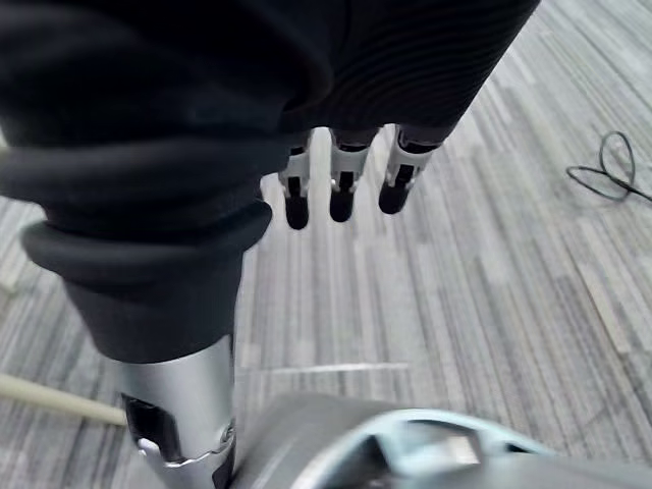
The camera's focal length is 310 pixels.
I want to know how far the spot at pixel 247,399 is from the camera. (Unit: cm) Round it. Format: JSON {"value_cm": 54}
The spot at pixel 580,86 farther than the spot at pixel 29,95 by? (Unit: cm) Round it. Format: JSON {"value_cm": 74}
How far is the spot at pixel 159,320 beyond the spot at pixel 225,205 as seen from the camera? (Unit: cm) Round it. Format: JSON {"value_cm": 4}
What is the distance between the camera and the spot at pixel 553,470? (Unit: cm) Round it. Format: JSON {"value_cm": 14}
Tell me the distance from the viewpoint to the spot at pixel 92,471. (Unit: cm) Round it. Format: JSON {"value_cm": 51}
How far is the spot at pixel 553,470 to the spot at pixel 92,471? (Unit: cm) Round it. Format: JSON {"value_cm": 67}
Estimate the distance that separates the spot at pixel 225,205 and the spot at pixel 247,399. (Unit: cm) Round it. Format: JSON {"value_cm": 55}
